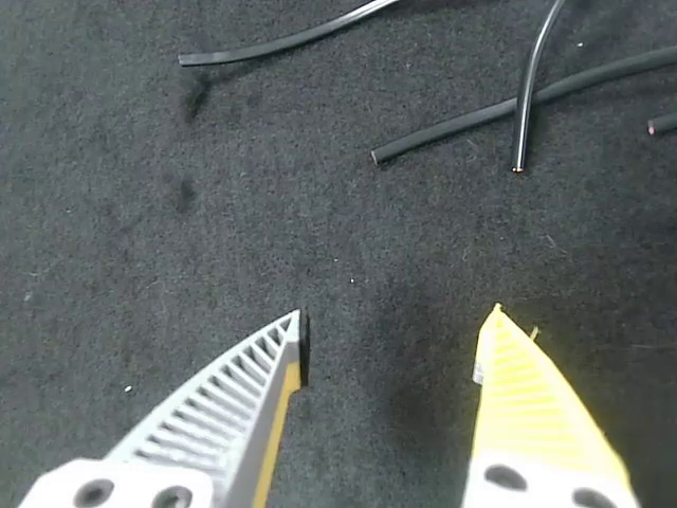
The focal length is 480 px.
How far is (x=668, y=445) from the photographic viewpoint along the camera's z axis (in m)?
0.127

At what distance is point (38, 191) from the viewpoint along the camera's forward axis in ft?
0.697

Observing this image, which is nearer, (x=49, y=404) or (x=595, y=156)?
(x=595, y=156)

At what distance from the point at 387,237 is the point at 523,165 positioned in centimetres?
4.9

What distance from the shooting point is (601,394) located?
0.135 meters

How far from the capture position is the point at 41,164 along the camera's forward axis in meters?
0.216

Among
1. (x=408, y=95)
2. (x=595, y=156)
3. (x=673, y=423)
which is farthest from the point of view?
(x=408, y=95)

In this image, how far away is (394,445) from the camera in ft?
0.479

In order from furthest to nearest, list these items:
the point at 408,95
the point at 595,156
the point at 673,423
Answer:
1. the point at 408,95
2. the point at 595,156
3. the point at 673,423

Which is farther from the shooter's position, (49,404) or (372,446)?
(49,404)

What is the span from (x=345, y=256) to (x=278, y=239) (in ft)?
0.085

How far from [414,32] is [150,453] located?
0.165 meters

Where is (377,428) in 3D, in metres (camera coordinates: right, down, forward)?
(0.015, 0.055, 0.149)

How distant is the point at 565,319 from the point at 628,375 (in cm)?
2.1

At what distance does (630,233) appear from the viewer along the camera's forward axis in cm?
14.3

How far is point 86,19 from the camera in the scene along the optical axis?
23.3 cm

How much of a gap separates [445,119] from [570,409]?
0.369ft

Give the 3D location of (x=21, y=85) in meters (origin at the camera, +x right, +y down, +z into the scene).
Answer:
(-0.148, -0.079, 0.234)

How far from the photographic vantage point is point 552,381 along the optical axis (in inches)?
3.54

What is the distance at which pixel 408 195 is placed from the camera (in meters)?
0.165

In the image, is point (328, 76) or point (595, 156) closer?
point (595, 156)

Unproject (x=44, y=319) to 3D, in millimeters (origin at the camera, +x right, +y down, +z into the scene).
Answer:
(-113, 28, 194)

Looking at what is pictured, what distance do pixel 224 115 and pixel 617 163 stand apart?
141 mm
